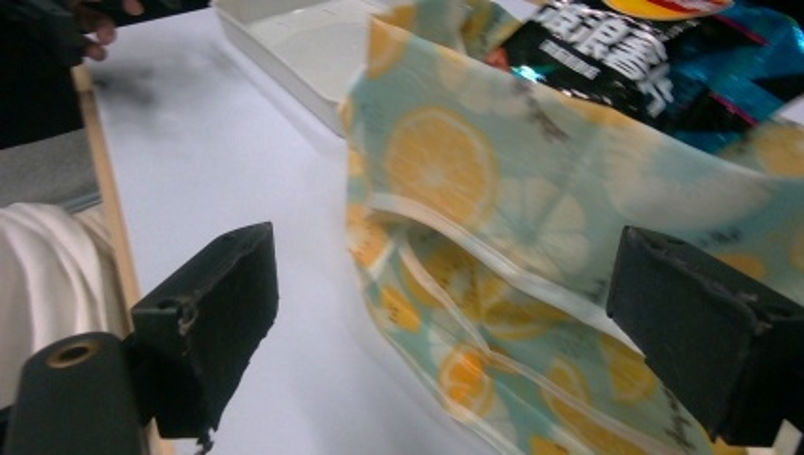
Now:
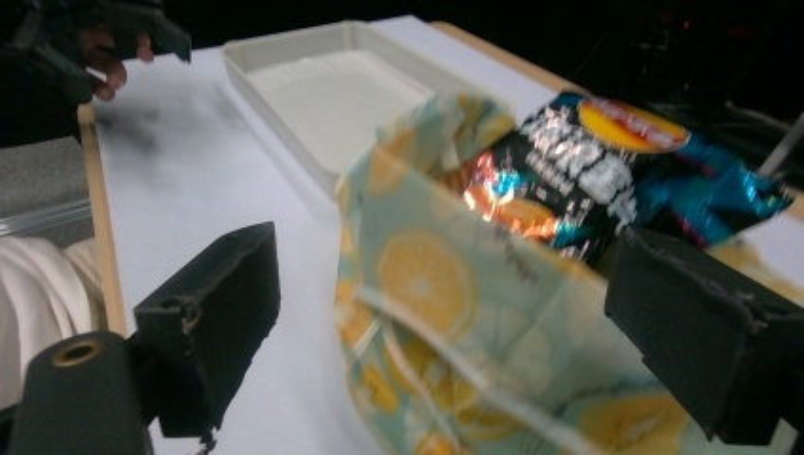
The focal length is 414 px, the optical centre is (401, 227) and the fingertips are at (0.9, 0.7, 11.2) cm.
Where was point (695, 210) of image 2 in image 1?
[741, 86]
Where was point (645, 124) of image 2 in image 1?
out of view
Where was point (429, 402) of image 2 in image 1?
[453, 311]
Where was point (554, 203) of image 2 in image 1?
[580, 88]
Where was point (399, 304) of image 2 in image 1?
[412, 202]
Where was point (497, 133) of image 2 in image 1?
[509, 31]
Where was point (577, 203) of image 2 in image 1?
[605, 84]
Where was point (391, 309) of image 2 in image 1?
[404, 211]
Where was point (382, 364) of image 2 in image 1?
[400, 283]
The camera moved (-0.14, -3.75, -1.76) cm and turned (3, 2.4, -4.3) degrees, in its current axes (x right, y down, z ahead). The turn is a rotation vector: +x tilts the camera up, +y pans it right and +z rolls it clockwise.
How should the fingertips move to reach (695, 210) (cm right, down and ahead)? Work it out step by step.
Same point in image 1: (741, 86)
Lens distortion: small
With the camera's turn undone = (741, 86) rotated by (-3, -2.4, 4.3) degrees = (717, 138)
Disparity in y = 138 - 210 = -72 px
Pixels from centre = 138 - 227 = -89 px
Depth = (focal length * move down - pixels from centre * move ahead) / disparity = (414 * (-3.75) - (-89) * (-1.76)) / (-72) = (-1552.5 - 156.64) / (-72) = -1709.14 / (-72) = 23.7 cm
Right of the camera ~ 17.0 cm
Down from the camera ~ -1.0 cm
From the fingertips = (right, down, depth) - fingertips = (17.0, -1.0, 23.7) - (0.9, 0.7, 11.2) = (16.1, -1.7, 12.5) cm
Would the fingertips close on that exact spot? no
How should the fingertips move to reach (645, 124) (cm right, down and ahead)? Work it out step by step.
Same point in image 1: out of view, so can't triangulate
Estimated depth ~ 23.9 cm
Right of the camera ~ 14.3 cm
Down from the camera ~ -6.0 cm
From the fingertips = (right, down, depth) - fingertips = (14.3, -6.0, 23.9) - (0.9, 0.7, 11.2) = (13.4, -6.7, 12.7) cm
Would the fingertips close on that exact spot? no
